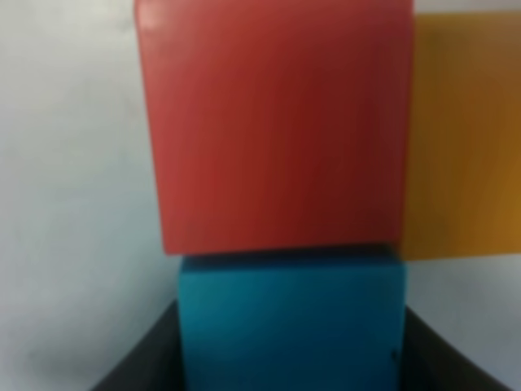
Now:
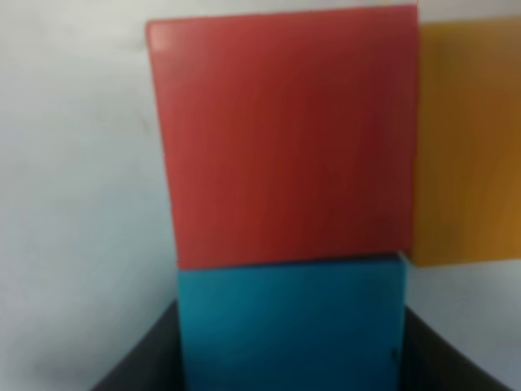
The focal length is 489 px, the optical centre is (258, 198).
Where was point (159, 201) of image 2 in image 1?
[149, 191]
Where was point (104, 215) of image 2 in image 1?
[92, 205]
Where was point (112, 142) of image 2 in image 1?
[100, 130]
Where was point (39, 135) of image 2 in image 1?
[25, 122]
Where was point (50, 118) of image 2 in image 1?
[36, 105]
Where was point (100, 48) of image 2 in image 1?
[88, 32]
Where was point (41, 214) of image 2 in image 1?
[28, 204]
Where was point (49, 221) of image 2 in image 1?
[35, 211]
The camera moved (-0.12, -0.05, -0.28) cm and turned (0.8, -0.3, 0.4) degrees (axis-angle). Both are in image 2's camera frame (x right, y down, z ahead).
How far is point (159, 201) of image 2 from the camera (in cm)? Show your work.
Match in image 1: (149, 191)
Lens distortion: small
With the camera's turn undone = (149, 191) rotated by (-0.8, 0.3, -0.4) degrees = (152, 199)
Disparity in x = 152 - 159 = -7 px, too small to triangulate
Depth: about 11.5 cm
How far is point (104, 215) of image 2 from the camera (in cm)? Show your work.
Match in image 1: (92, 205)
Lens distortion: small
With the camera's turn undone = (92, 205) rotated by (-0.8, 0.3, -0.4) degrees = (95, 213)
Disparity in x = 95 - 104 = -9 px, too small to triangulate
Depth: about 11.5 cm
